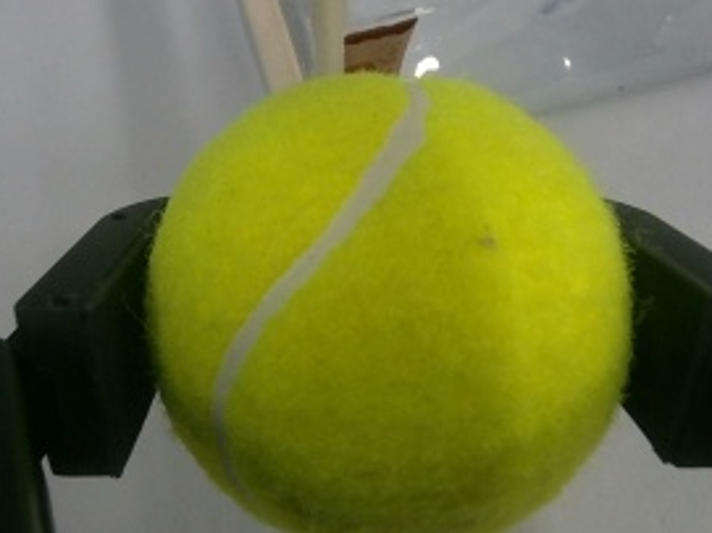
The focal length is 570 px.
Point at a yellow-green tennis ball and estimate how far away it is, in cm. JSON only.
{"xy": [387, 292], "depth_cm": 6.3}
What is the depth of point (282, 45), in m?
0.170
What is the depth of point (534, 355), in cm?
6.3
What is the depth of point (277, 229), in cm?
6.7
